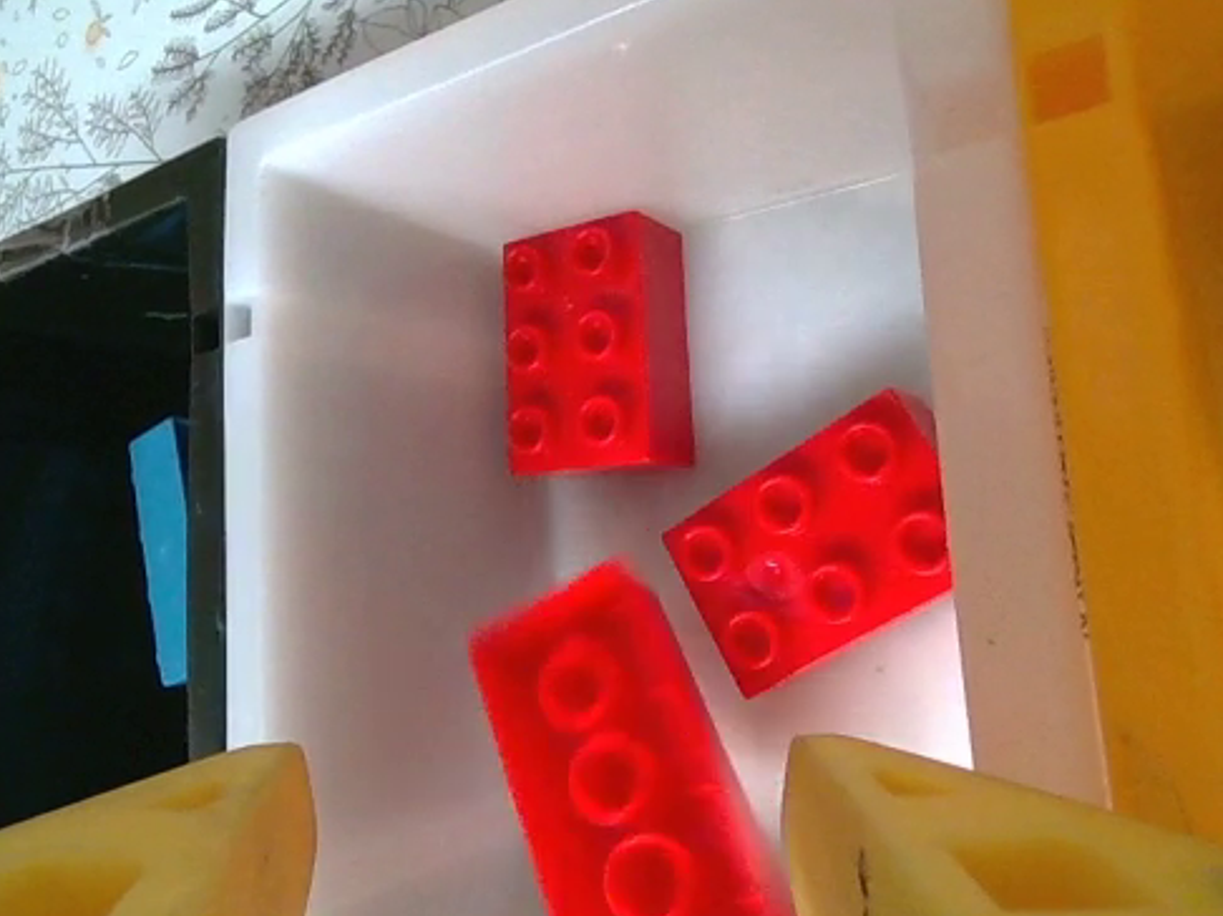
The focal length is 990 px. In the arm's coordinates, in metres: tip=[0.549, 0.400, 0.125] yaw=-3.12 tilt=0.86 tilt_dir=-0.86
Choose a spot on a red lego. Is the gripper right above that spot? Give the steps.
Red lego: at (660, 876)
Going straight down, the gripper lands at: (872, 695)
Gap right in the picture ≈ -0.021 m
Gap up in the picture ≈ -0.024 m
Picture right, in the arm's axes = (cos(yaw), sin(yaw)) = (cos(-3.12), sin(-3.12)) = (-1.000, -0.022)
Picture up, in the arm's axes = (-sin(yaw), cos(yaw)) = (0.022, -1.000)
Move = gap right · picture right + gap up · picture up = -0.021 · (-1.000, -0.022) + (-0.024) · (0.022, -1.000) = (0.020, 0.024) m
Goal = tip + move = (0.549, 0.400) + (0.020, 0.024) = (0.569, 0.424) m
Distance to move = √(0.020² + 0.024²) = 0.031 m
Lined up (within 0.02 m)? 0.031 ≥ 0.02, so no
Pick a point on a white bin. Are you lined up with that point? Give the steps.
White bin: at (776, 76)
Going straight down, the gripper lands at: (872, 695)
Gap right in the picture ≈ 0.011 m (measured in the arm's xy plane; from this camera angle, the point appears left of the landing spot)
Gap up in the picture ≈ 0.088 m
Picture right, in the arm's axes = (cos(yaw), sin(yaw)) = (cos(-3.12), sin(-3.12)) = (-1.000, -0.022)
Picture up, in the arm's axes = (-sin(yaw), cos(yaw)) = (0.022, -1.000)
Move = gap right · picture right + gap up · picture up = 0.011 · (-1.000, -0.022) + 0.088 · (0.022, -1.000) = (-0.009, -0.088) m
Goal = tip + move = (0.549, 0.400) + (-0.009, -0.088) = (0.540, 0.312) m
Distance to move = √((-0.009)² + (-0.088)²) = 0.088 m
Lined up (within 0.02 m)? 0.088 ≥ 0.02, so no
